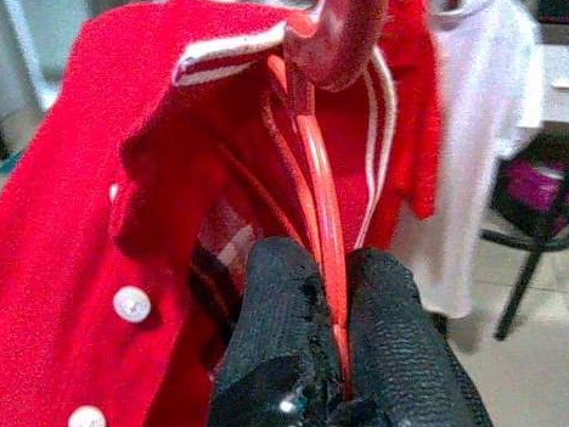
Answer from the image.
depth to the hook at (350, 6) (metres) = 0.06
point (478, 39) minus point (105, 335) depth (metres) = 0.59
distance camera to point (443, 95) (metres) = 0.80
range the hook at (350, 6) to point (478, 68) (metres) = 0.77
point (79, 336) or point (392, 375) in front = point (392, 375)
point (253, 374)/point (478, 68) farther from lens = point (478, 68)
